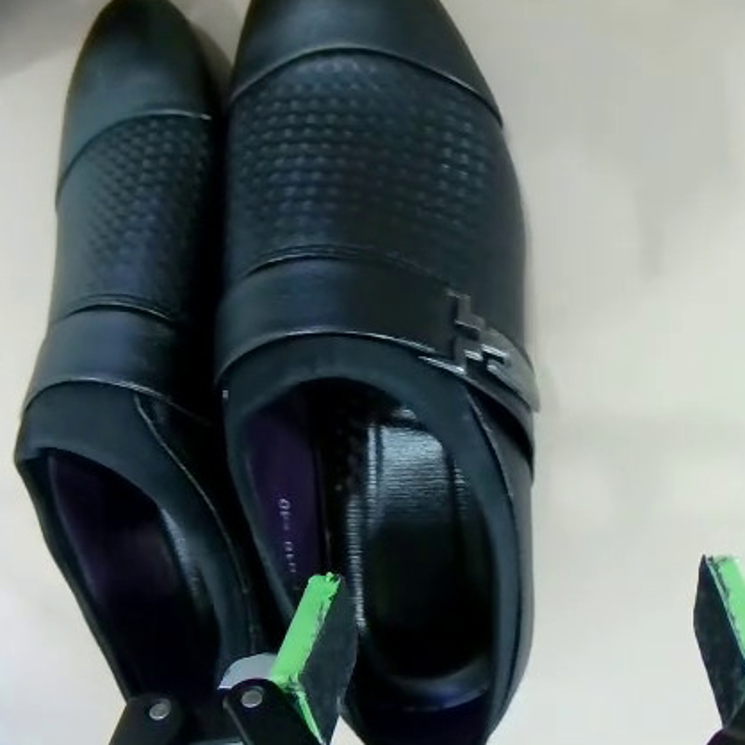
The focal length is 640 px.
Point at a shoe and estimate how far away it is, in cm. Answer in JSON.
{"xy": [376, 375], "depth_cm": 13.1}
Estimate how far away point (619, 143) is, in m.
0.213
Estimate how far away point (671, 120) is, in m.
0.210
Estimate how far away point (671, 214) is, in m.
0.215
